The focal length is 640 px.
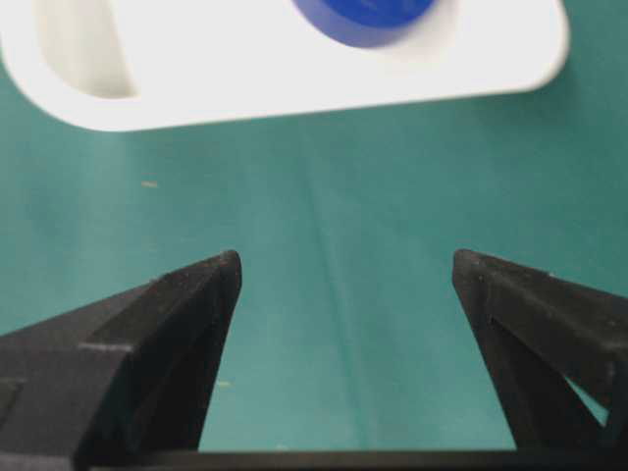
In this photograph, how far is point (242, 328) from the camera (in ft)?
0.832

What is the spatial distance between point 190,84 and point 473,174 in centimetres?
13.5

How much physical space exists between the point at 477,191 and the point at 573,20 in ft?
0.390

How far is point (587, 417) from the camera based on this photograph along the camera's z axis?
11.7 centimetres

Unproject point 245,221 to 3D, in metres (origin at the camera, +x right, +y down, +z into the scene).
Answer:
(-0.026, -0.010, 0.263)

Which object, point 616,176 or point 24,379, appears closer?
point 24,379

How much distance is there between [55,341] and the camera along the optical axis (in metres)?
0.091

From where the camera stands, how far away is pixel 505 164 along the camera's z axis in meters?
0.307

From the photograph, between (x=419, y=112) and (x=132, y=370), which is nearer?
(x=132, y=370)

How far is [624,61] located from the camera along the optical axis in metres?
0.343

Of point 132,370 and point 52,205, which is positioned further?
point 52,205

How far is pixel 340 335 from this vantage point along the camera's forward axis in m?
0.265

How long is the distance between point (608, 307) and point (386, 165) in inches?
7.54

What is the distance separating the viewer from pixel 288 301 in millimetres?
261

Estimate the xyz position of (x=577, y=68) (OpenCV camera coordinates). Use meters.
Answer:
(0.140, -0.092, 0.332)

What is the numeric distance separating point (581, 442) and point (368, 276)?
0.164 metres

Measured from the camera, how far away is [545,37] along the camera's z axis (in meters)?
0.277

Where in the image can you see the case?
(294, 88)
